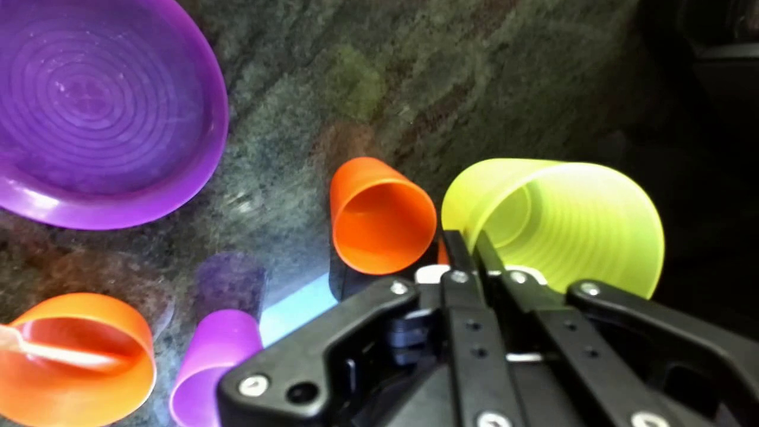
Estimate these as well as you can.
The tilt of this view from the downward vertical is 29 deg.
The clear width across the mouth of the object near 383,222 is 2.8 inches.
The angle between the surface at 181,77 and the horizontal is 2 deg.
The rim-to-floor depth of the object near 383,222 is 2.9 inches.
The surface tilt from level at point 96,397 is 68 deg.
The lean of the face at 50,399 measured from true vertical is 14 deg.
